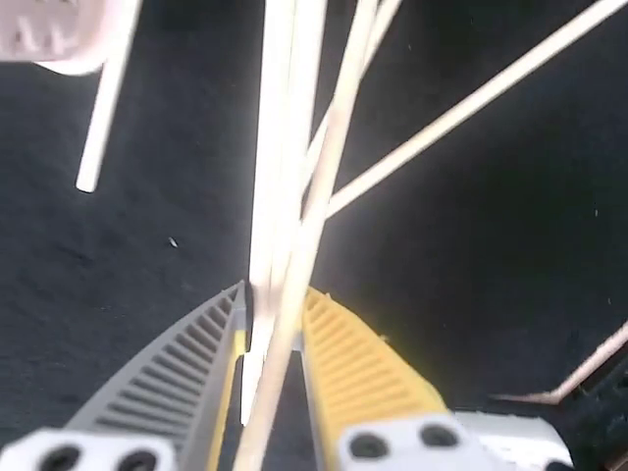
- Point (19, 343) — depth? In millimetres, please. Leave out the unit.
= 216
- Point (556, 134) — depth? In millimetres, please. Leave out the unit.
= 177
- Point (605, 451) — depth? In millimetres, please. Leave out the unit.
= 216
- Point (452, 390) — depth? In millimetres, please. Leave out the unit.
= 213
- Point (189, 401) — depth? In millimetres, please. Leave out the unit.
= 84
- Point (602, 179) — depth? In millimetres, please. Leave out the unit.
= 180
